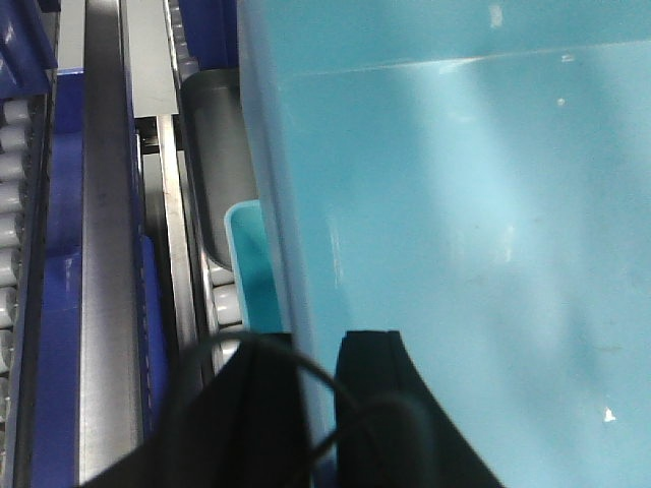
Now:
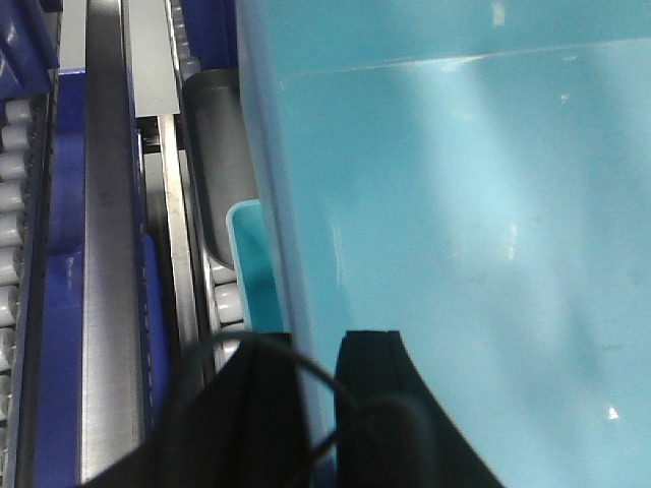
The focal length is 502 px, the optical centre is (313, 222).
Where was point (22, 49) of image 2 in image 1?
[21, 49]
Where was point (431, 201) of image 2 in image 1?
[431, 203]
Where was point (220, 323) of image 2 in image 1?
[218, 325]
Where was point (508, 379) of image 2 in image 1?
[508, 382]
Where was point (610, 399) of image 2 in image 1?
[609, 400]
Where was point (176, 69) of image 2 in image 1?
[174, 70]
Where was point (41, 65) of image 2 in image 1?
[39, 65]
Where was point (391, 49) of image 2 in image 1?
[390, 49]
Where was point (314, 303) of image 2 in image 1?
[314, 305]
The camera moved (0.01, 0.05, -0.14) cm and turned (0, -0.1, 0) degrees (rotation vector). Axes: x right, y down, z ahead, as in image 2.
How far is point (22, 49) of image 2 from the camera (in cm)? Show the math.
Match in image 1: (21, 49)
Lens distortion: small
Without the rotation = (21, 49) rotated by (0, 0.1, 0) degrees = (22, 49)
Parallax in x = 22 - 22 = 0 px, too small to triangulate
Depth by eye ≈ 47.0 cm
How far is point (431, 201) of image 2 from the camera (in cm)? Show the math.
Match in image 1: (431, 203)
Lens distortion: small
Without the rotation = (431, 203) rotated by (0, 0.1, 0) degrees = (432, 203)
Parallax in y = 203 - 201 = 2 px, too small to triangulate
Depth by eye ≈ 21.2 cm
